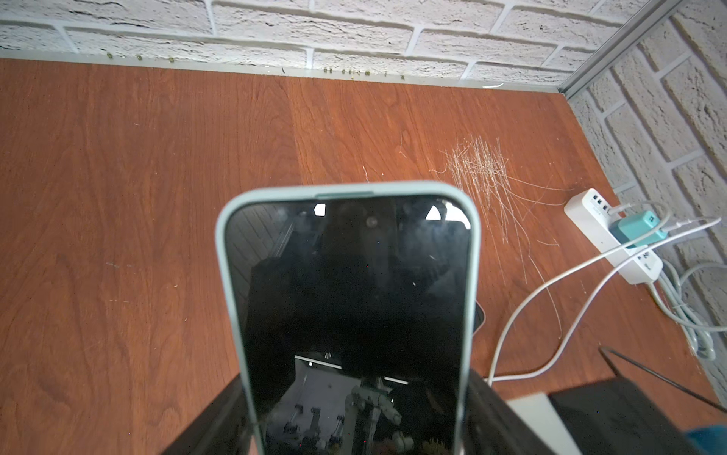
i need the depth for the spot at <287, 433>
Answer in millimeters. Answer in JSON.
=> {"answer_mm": 88}
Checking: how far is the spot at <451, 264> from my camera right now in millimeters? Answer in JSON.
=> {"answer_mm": 74}
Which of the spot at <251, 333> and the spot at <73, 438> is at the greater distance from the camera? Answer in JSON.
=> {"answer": "spot at <73, 438>"}
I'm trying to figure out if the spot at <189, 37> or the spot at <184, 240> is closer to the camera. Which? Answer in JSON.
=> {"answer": "spot at <184, 240>"}
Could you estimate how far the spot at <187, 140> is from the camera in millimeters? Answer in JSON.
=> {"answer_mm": 325}
